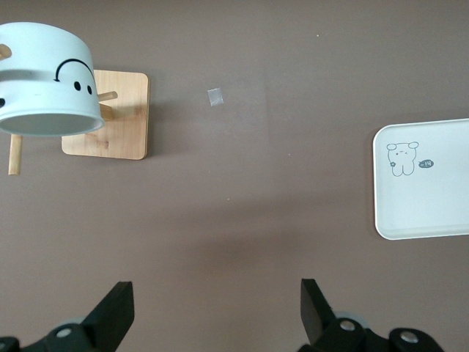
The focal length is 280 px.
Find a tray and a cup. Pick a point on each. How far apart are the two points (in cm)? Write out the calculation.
Tray: pixel (421, 183), depth ≈ 53.7 cm
Cup: pixel (45, 81), depth ≈ 25.1 cm
Offset in the image plane ≈ 53.3 cm
Depth offset = 53.7 − 25.1 = 28.6 cm
Straight-line distance = √(offset in the image plane² + depth offset²) = √(53.3² + 28.6²) = 60.5 cm
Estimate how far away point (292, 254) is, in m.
0.56
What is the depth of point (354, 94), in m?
0.52
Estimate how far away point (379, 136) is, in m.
0.53
